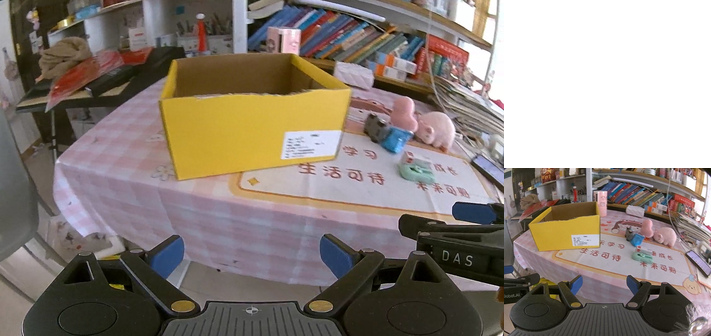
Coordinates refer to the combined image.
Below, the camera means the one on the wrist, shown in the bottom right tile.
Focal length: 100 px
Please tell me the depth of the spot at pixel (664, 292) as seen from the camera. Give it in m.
Around 0.065 meters.
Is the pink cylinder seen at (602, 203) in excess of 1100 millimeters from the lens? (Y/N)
N.
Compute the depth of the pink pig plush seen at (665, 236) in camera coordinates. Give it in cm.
Around 32.5 centimeters.
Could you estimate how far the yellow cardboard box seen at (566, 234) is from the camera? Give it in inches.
Around 10.9 inches.
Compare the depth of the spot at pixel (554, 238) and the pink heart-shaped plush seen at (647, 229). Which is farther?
The pink heart-shaped plush seen at (647, 229).
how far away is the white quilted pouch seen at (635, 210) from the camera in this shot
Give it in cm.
Around 55.8 centimeters.
